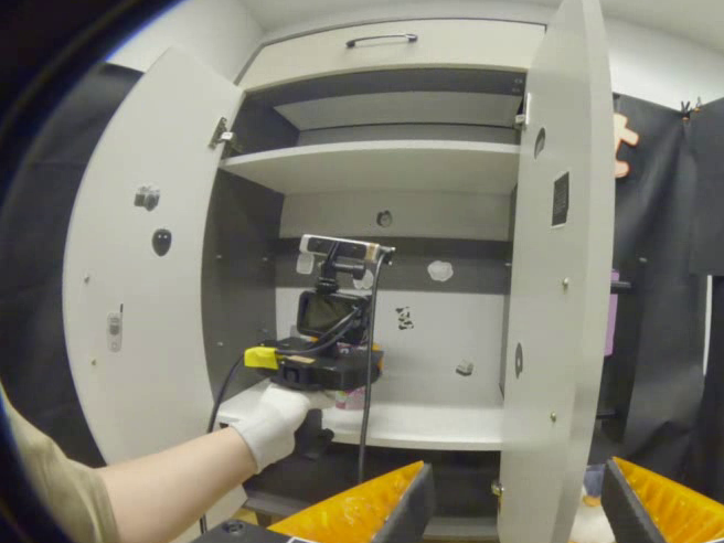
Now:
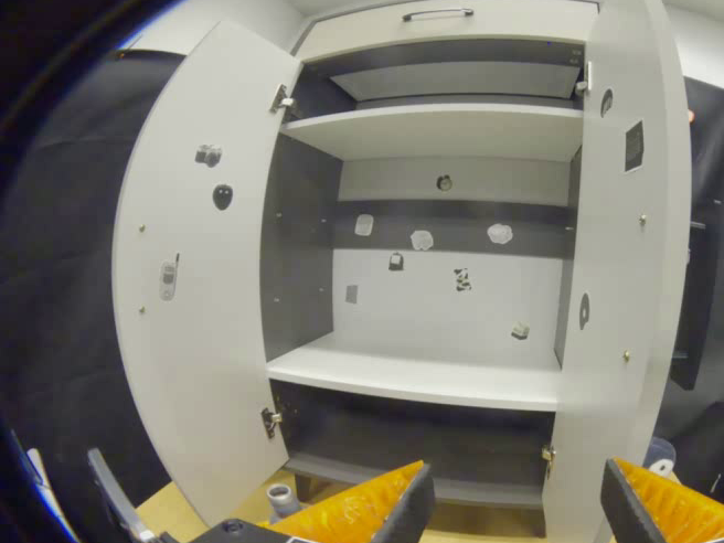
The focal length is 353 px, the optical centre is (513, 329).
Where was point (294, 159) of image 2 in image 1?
[234, 196]
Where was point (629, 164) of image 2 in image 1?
[555, 219]
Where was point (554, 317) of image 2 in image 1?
[497, 352]
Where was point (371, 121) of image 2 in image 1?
[310, 158]
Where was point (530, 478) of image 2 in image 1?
[485, 510]
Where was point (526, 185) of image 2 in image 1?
[467, 220]
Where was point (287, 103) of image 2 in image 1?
[227, 137]
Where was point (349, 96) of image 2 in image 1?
[292, 126]
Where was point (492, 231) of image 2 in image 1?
[433, 268]
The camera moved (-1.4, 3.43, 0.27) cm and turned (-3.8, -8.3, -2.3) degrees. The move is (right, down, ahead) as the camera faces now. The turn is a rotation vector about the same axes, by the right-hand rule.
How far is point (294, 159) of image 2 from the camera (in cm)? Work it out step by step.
Match in image 1: (234, 196)
Lens distortion: too large to triangulate
Estimated depth ≈ 45.3 cm
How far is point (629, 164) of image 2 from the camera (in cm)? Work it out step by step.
Match in image 1: (555, 219)
Lens distortion: too large to triangulate
Estimated depth ≈ 23.5 cm
